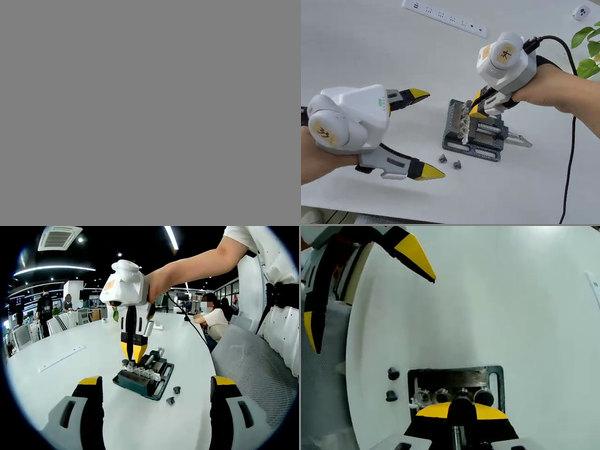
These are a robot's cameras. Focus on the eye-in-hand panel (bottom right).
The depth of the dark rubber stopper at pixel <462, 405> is 4.4 in.
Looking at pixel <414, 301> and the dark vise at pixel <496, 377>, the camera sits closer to the dark vise at pixel <496, 377>.
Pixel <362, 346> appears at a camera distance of 8.7 in.
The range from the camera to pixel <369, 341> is 8.7 in.
